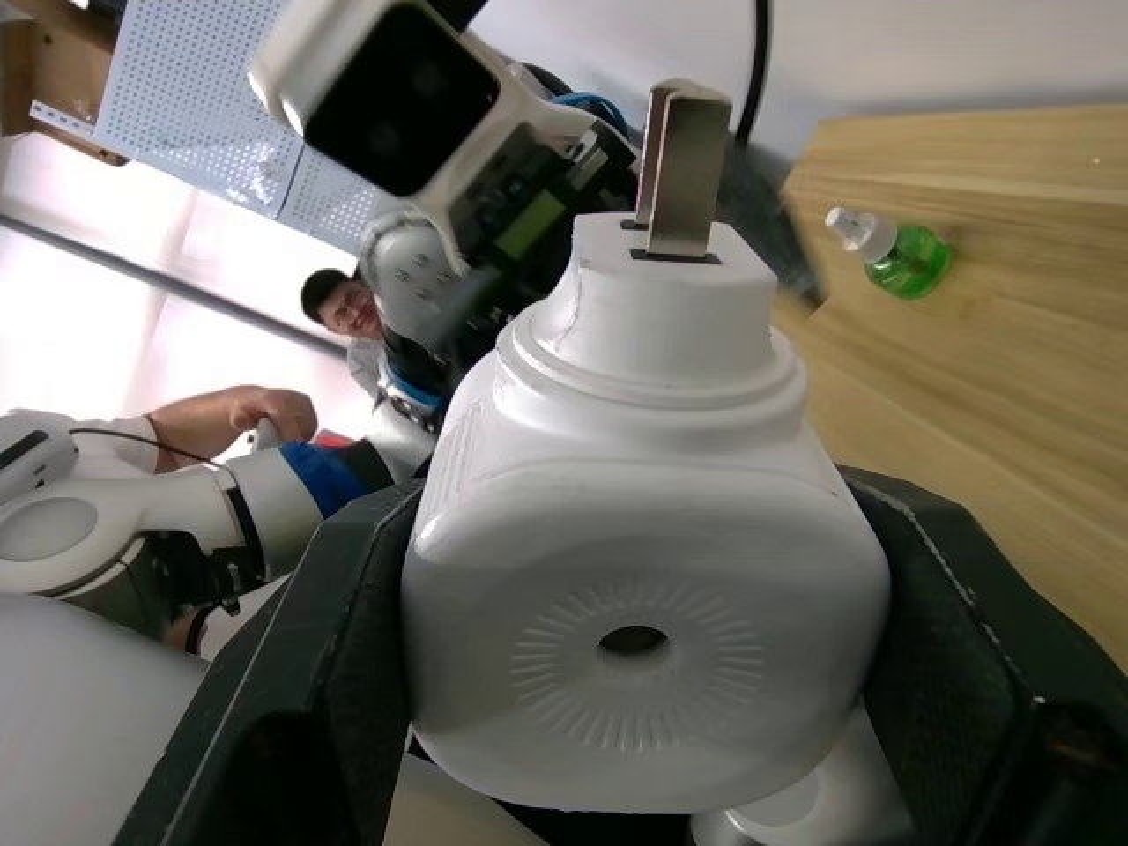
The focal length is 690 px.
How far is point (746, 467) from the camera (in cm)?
7.3
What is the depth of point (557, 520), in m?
0.069
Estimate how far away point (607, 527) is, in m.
0.069
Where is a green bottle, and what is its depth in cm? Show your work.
Position in the image: (906, 259)
Endpoints: (829, 216), (940, 278)
Span in the image = sqrt((940 - 829)^2 + (278 - 216)^2) = 127 px
True span ≈ 8.3 cm
Distance = focal length * true span / span in the image = 690 * 8.3 / 127 = 45.1 cm
